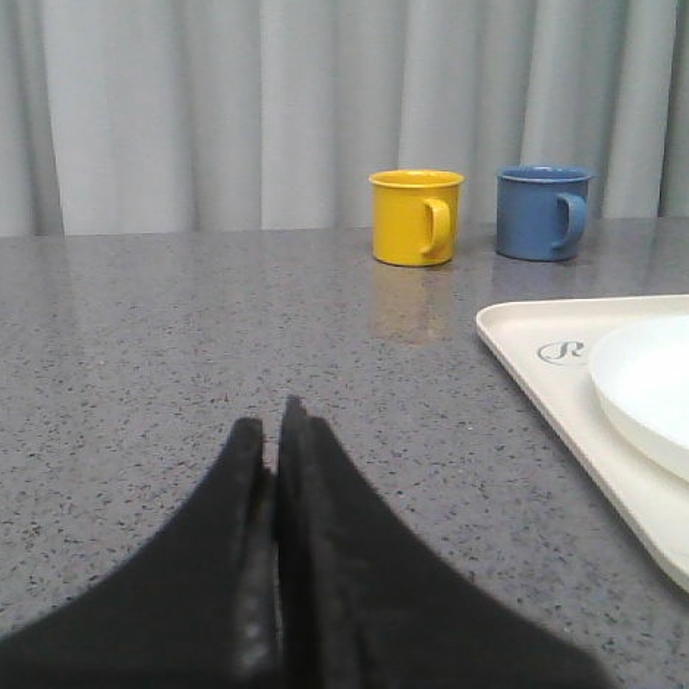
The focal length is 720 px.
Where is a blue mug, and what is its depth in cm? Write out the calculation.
Location: (541, 198)
Edge pixels: (498, 212), (587, 214)
Apparent span = √((587 - 498)² + (214 - 212)²) = 89 px
Physical span ≈ 7.2 cm
Depth = focal length · physical span / apparent span = 720 · 7.2 / 89 = 58.2 cm
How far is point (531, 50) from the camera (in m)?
0.703
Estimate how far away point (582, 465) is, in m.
0.295
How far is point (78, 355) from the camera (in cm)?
42.4
